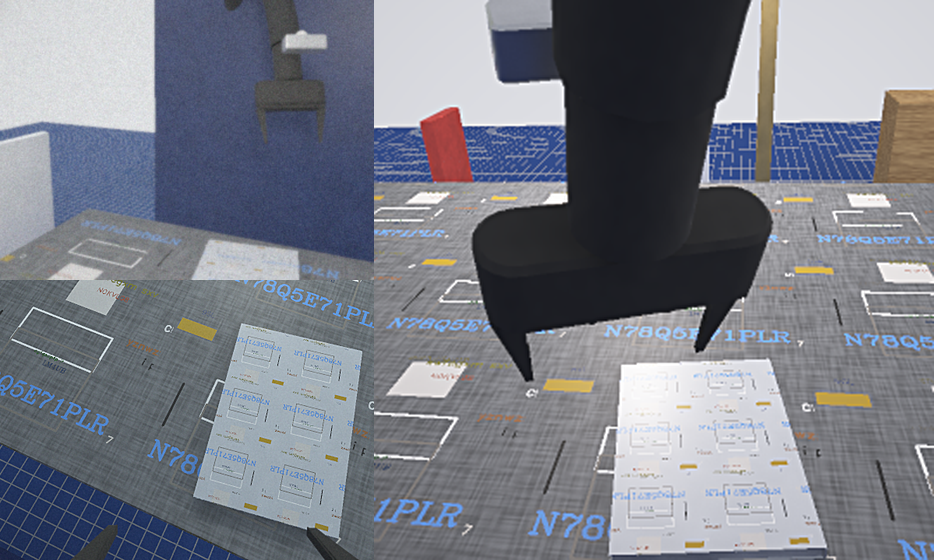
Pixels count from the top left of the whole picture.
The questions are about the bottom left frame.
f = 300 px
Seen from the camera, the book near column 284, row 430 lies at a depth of 341 millimeters.
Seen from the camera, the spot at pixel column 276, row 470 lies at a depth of 327 millimeters.
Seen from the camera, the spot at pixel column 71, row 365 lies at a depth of 393 millimeters.
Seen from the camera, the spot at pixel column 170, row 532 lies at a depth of 1058 millimeters.
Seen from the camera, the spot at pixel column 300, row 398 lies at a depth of 353 millimeters.
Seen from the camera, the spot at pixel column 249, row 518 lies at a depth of 325 millimeters.
